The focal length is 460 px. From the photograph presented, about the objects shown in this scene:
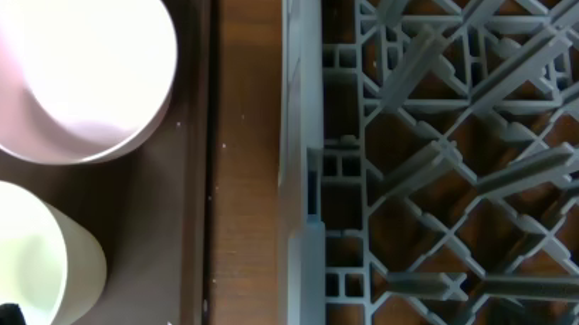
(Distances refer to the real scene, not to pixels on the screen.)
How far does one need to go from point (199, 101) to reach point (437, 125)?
0.144m

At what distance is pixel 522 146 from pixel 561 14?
8.2 cm

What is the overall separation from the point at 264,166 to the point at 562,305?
0.593 feet

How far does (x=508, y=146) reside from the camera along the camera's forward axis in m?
0.285

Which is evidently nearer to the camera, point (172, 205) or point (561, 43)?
point (561, 43)

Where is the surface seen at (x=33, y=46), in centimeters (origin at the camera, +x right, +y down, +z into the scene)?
(-15.4, -7.0, 26.3)

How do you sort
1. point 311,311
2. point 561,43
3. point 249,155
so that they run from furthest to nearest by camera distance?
1. point 249,155
2. point 561,43
3. point 311,311

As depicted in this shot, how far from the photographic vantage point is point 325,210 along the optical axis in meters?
0.265

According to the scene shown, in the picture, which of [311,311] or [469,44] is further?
[469,44]

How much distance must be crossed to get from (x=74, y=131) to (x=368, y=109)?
17.9cm

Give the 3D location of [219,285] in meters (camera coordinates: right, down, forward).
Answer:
(-0.041, 0.071, 0.261)

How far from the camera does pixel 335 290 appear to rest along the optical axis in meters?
0.252

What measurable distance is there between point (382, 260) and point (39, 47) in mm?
239

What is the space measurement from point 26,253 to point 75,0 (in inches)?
5.80

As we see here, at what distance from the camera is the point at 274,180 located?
0.278 metres

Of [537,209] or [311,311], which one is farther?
[537,209]

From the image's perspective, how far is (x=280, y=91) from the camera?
292 millimetres

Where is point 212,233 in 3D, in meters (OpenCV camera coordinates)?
(-0.046, 0.042, 0.268)

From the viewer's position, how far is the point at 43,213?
197mm

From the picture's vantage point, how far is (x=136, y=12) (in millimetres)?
262

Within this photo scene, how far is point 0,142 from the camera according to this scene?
22.6 centimetres

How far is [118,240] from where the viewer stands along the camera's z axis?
262 millimetres

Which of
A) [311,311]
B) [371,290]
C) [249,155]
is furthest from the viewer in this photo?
[249,155]
